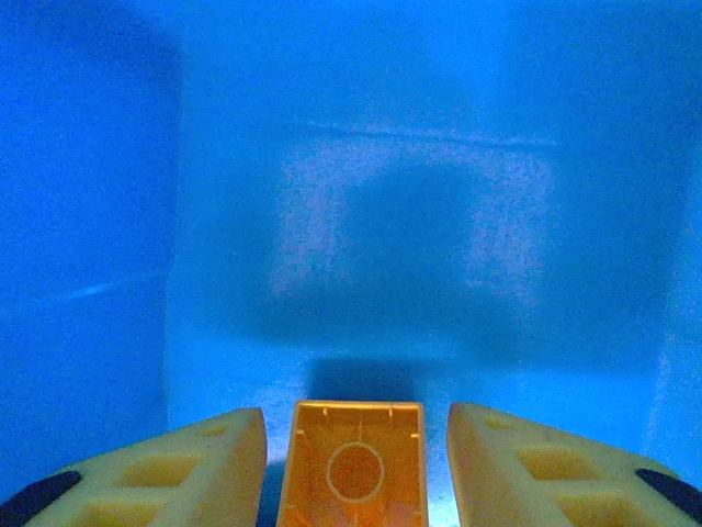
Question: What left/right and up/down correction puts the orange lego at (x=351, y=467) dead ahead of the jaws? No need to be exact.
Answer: Left by 0.00 metres; down by 0.01 metres.

